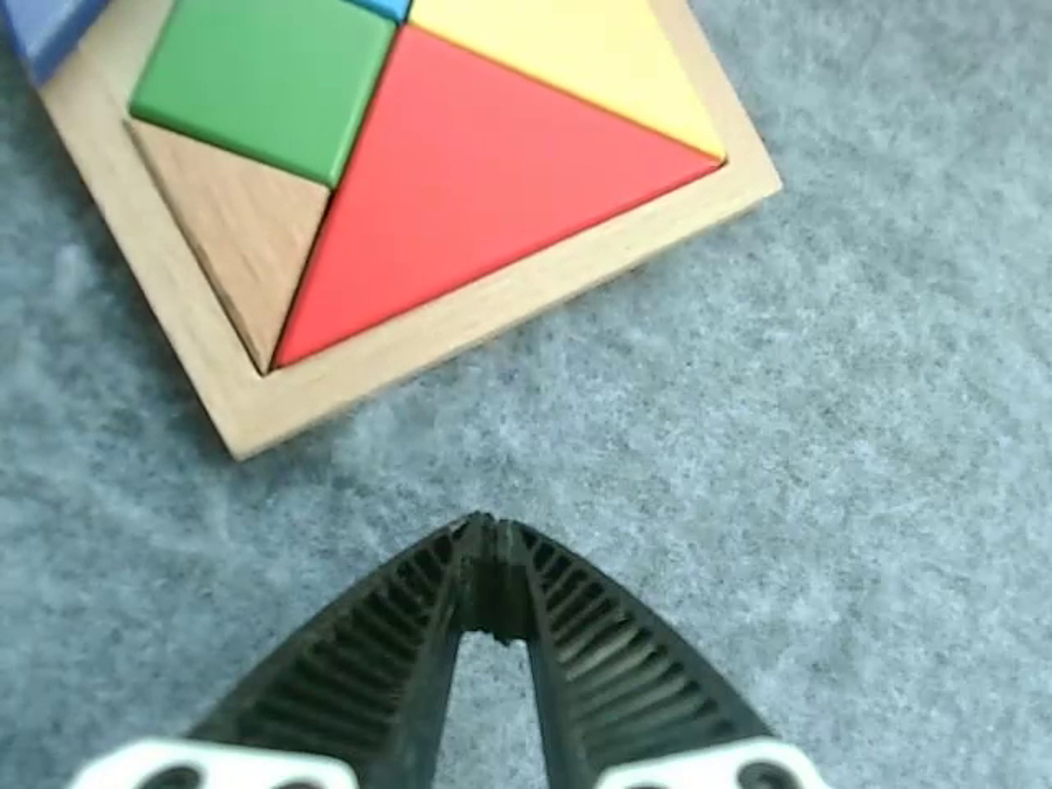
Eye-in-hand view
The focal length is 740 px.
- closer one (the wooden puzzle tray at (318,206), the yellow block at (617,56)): the wooden puzzle tray
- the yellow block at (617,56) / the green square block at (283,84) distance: 0.06 meters
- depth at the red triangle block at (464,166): 0.14 meters
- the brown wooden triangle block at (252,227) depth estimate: 0.13 meters
